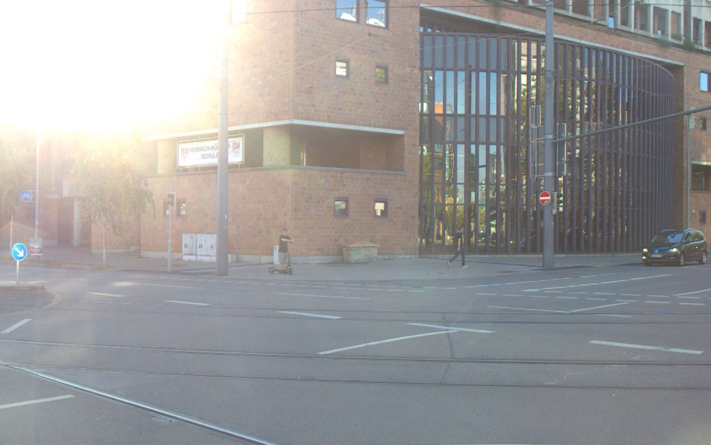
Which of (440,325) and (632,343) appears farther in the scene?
(440,325)

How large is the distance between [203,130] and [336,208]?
339 inches

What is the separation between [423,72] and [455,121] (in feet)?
10.1

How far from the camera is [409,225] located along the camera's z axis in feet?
127

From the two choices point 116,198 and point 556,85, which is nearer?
point 116,198

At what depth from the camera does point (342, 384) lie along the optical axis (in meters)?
7.38

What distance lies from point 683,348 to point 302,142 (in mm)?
34126

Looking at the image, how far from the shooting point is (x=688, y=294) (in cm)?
1754

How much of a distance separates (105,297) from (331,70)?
852 inches

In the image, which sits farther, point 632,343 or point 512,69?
point 512,69

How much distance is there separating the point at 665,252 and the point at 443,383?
100 ft

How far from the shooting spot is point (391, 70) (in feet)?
125

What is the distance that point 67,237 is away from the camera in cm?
5654

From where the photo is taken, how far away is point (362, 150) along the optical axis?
40.1 m

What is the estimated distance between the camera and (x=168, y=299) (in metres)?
16.4

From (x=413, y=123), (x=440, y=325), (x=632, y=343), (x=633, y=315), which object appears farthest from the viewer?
(x=413, y=123)

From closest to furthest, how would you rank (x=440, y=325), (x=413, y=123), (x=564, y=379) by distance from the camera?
(x=564, y=379) → (x=440, y=325) → (x=413, y=123)

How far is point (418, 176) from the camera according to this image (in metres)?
39.1

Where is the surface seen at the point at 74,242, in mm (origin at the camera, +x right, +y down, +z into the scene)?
(-21666, 1451, 56769)

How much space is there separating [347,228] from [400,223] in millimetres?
3271

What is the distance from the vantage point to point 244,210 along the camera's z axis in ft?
121

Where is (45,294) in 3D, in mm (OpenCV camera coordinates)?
(-7229, 1601, 17203)

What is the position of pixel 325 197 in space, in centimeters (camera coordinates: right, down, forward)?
(-147, -119, 3596)
